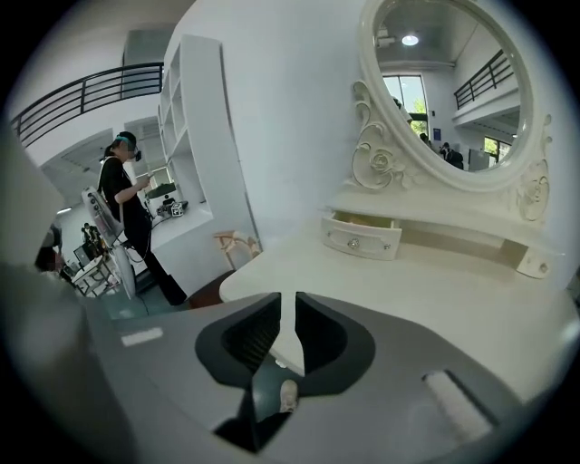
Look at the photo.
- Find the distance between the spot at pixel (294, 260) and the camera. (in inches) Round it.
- 13in
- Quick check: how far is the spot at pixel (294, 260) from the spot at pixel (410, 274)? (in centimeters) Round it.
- 27cm
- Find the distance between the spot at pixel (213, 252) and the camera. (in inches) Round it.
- 30in
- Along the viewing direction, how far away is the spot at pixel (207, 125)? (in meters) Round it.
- 0.57m
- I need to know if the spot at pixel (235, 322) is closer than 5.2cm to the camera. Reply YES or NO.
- NO
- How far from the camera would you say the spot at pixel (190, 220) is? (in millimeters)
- 778mm
